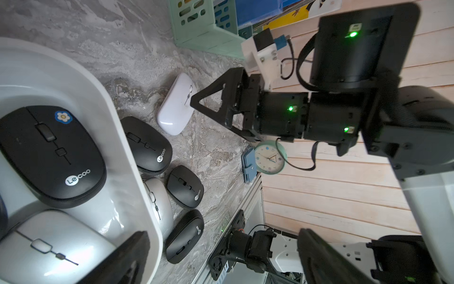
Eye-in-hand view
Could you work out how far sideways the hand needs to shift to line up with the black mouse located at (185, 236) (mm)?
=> left: 69
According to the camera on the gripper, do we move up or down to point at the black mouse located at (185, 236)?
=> down
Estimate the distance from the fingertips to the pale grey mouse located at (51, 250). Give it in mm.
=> 172
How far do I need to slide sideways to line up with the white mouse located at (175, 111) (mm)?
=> left: 78
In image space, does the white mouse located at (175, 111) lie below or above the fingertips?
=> above
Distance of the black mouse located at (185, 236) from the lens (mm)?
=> 293
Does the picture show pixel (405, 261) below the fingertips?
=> yes
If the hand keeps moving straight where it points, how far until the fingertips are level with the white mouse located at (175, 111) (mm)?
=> 197
